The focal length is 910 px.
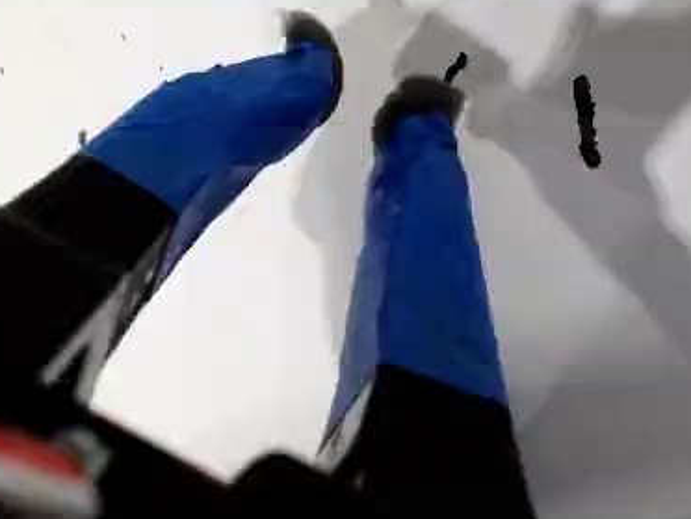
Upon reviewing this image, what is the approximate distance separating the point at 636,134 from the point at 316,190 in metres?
0.069

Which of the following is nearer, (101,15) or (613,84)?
(613,84)

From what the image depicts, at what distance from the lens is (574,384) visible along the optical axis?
182 mm

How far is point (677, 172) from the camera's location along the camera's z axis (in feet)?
0.518

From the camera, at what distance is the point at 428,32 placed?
0.559ft

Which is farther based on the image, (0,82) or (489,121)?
(0,82)

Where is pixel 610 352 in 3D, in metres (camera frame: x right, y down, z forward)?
(0.051, 0.018, 0.176)

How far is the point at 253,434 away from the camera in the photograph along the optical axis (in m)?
0.223

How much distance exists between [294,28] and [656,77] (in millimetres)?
70

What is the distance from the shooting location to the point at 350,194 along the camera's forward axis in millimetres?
191

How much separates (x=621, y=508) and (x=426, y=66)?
96 millimetres

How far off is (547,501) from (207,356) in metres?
0.085

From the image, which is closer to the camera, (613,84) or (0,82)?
(613,84)

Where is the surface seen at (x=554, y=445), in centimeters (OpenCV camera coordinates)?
(4.3, 3.8, 18.9)

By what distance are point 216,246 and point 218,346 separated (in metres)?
0.025

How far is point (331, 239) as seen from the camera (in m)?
0.197

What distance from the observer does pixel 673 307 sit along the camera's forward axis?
0.547ft

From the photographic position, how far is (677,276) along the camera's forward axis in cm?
16.4

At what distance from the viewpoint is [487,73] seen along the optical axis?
0.168m

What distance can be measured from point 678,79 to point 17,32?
148 millimetres

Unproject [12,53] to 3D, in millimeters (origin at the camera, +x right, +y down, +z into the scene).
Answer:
(-78, -49, 215)
